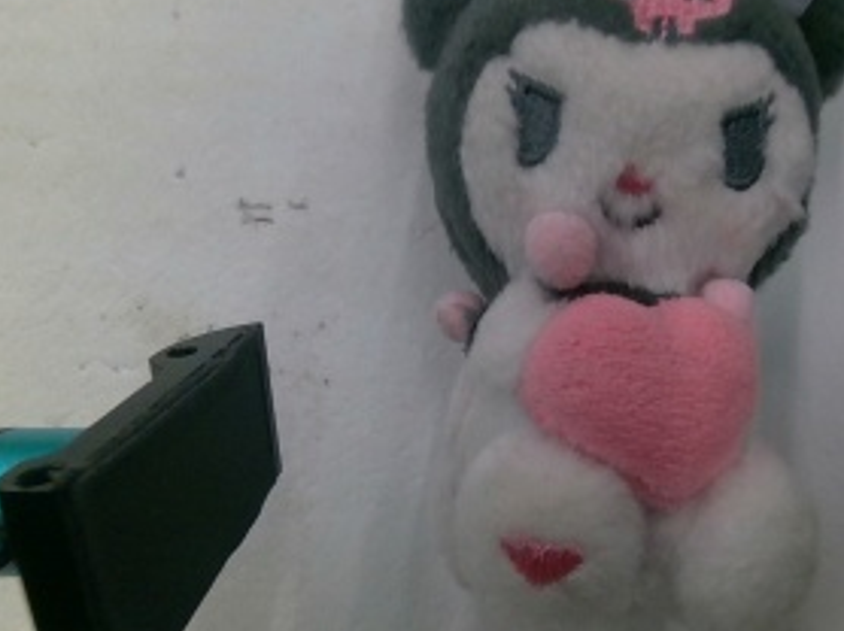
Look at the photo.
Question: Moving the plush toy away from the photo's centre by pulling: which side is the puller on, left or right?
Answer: Right

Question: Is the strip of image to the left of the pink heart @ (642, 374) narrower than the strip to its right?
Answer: No

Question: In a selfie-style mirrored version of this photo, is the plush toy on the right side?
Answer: No

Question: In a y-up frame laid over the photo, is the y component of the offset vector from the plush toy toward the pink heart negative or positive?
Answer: Negative

